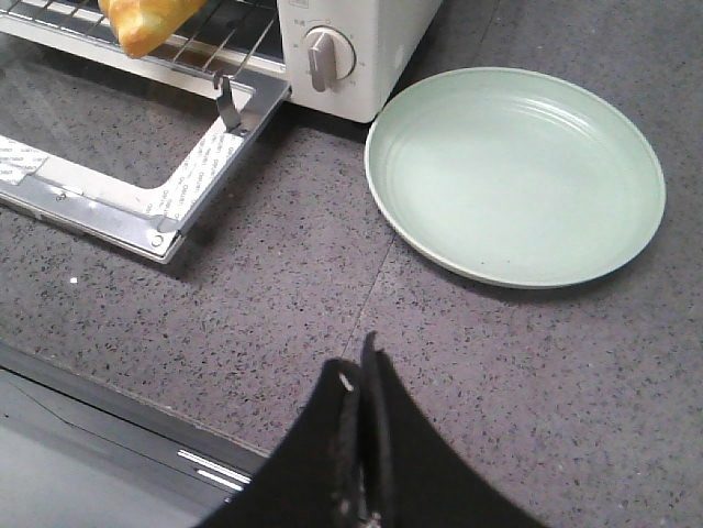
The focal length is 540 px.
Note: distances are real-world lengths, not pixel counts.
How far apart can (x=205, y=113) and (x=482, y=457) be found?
317 mm

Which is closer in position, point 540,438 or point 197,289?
point 540,438

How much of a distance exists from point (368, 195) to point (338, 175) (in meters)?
0.03

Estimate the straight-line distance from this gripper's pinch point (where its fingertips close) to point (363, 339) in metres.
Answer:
0.20

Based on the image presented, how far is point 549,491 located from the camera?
0.891ft

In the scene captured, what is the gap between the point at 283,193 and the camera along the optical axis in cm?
38.2

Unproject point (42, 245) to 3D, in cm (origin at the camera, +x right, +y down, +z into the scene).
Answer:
(-19.9, -0.3, 35.5)

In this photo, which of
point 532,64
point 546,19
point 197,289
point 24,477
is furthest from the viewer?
point 24,477

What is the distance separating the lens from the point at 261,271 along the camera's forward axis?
0.34 metres

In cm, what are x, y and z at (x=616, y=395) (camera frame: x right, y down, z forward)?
(14.8, 7.9, 30.0)

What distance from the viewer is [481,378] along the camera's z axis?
30.5 cm

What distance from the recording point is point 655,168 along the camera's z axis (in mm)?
361

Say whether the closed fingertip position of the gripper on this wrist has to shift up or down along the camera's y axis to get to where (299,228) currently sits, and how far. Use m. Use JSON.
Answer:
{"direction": "up", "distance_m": 0.047}

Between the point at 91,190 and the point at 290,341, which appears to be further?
the point at 91,190

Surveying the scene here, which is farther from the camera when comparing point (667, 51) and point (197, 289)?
point (667, 51)

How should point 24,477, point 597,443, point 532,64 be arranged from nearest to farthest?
point 597,443
point 532,64
point 24,477

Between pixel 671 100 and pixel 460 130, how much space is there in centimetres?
18.2

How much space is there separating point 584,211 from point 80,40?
39.0 cm

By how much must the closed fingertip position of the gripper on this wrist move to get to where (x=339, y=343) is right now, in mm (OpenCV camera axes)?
(-8, 22, 200)

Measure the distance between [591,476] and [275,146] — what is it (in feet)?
0.96

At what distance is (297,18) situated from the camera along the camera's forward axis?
1.093ft

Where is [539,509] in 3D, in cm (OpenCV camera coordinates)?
(9.4, 12.6, 26.7)

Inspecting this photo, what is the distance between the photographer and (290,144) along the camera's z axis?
40.9 centimetres

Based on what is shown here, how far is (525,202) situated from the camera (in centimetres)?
37.2

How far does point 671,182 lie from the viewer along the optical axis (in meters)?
0.39

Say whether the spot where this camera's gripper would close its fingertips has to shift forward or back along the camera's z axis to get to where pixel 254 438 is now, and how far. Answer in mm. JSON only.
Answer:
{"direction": "forward", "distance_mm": 169}

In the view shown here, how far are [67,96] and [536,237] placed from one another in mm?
377
